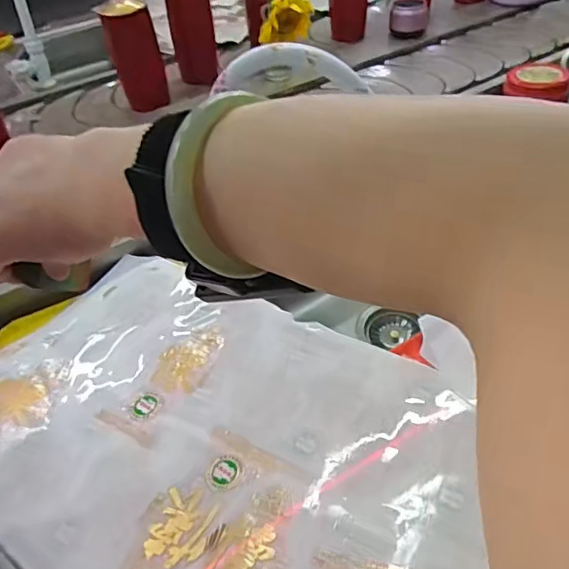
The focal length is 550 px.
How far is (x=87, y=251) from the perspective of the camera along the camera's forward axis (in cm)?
32.3

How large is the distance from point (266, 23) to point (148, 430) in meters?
0.727

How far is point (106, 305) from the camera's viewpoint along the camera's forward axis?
0.702 meters

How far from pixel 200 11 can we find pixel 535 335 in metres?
1.073

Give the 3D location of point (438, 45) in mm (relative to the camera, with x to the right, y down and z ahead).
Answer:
(327, -506, 1149)

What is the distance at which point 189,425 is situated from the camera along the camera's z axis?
0.543 m

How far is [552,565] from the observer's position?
106mm

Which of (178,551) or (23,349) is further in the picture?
(23,349)

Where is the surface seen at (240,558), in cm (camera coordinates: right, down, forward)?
(-3.4, 21.3, 43.5)

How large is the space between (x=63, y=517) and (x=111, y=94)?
0.879 metres

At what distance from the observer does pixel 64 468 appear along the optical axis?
1.684 feet

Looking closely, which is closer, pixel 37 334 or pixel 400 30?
pixel 37 334

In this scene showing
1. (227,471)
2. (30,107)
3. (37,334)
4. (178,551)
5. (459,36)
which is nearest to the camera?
(178,551)

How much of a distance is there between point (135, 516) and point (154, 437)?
8.0 cm

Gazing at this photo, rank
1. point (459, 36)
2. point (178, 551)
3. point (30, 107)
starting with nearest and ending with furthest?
1. point (178, 551)
2. point (30, 107)
3. point (459, 36)

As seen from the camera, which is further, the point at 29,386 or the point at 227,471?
the point at 29,386

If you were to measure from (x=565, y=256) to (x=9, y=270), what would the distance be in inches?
14.13

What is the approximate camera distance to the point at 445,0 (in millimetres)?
1365

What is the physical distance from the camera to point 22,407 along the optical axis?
56.5 cm

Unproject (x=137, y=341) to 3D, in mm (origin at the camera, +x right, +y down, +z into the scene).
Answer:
(-162, 63, 614)

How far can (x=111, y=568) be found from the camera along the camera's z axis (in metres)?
0.447

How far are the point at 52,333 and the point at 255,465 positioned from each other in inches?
12.51

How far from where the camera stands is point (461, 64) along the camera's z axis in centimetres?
107.5
